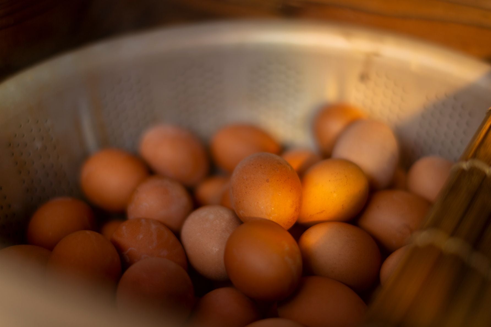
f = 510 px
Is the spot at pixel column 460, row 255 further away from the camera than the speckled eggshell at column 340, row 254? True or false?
false
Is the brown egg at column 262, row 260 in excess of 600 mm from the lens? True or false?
false
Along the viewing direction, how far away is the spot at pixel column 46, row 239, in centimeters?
Maybe 34.9 cm.
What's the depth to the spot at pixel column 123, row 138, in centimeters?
Roughly 44.1 cm from the viewpoint.
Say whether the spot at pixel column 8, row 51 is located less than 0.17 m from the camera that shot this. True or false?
false
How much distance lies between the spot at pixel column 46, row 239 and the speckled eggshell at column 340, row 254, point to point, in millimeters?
I'd say 197 mm.
